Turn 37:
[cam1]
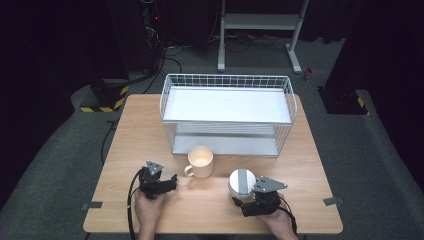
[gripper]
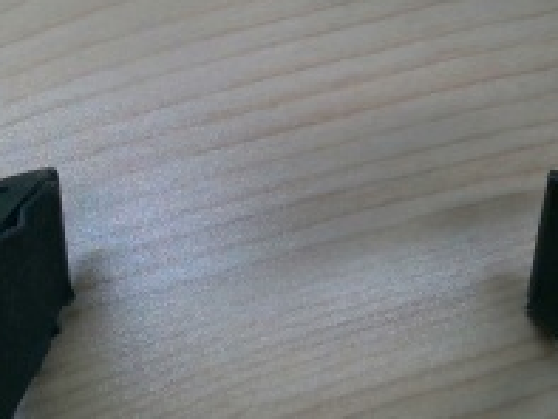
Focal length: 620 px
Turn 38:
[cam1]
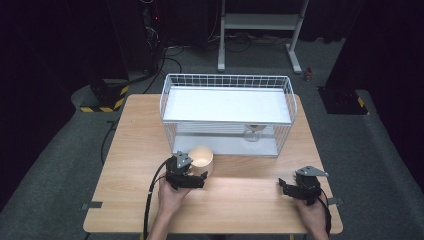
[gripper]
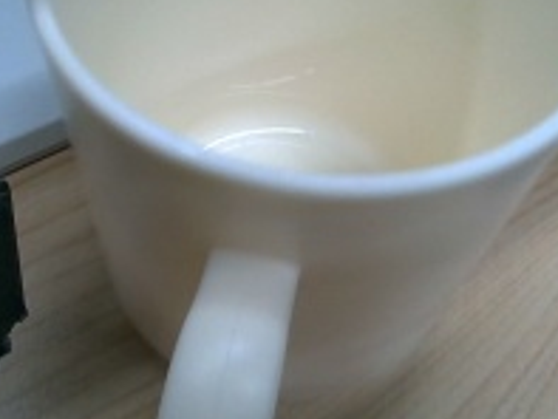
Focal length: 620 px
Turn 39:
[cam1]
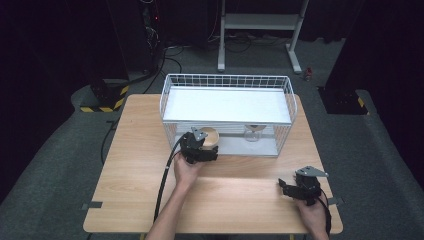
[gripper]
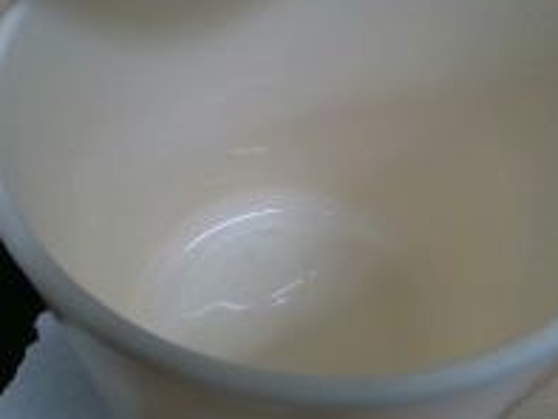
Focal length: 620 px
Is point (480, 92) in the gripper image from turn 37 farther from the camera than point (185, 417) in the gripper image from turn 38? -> yes
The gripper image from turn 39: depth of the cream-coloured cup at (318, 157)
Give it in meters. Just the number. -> 0.139
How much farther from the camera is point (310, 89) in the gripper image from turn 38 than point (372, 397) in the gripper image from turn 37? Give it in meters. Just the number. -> 0.063
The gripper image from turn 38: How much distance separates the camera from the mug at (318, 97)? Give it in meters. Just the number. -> 0.163
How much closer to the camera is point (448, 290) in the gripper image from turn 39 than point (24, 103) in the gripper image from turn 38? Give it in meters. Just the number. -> 0.036
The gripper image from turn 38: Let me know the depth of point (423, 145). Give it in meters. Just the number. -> 0.151
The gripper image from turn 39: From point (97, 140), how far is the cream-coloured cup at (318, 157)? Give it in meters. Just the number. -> 0.057
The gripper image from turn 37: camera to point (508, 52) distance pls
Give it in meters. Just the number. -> 0.130
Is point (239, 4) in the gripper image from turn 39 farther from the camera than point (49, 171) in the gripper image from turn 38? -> no
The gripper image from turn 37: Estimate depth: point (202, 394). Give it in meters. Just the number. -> 0.098
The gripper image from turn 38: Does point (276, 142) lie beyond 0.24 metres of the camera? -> no
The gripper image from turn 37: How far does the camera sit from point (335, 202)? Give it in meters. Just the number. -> 0.113
